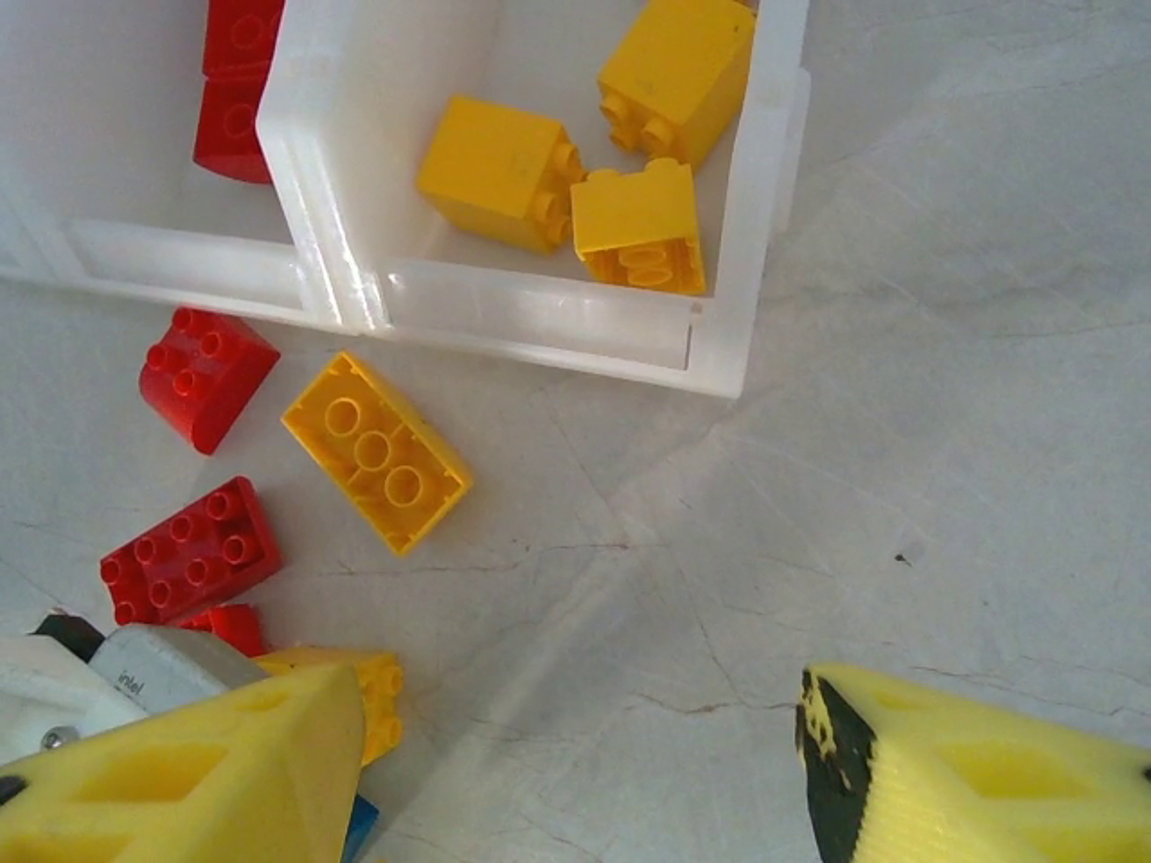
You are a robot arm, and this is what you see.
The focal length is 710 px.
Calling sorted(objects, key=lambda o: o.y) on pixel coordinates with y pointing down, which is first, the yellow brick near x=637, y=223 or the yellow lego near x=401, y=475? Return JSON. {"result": "the yellow brick"}
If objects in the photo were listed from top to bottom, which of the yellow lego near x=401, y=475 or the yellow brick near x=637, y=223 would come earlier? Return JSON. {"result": "the yellow brick"}
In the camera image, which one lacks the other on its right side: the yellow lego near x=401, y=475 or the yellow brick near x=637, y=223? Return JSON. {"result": "the yellow brick"}
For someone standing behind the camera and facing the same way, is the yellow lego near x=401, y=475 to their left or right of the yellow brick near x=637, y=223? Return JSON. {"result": "left"}
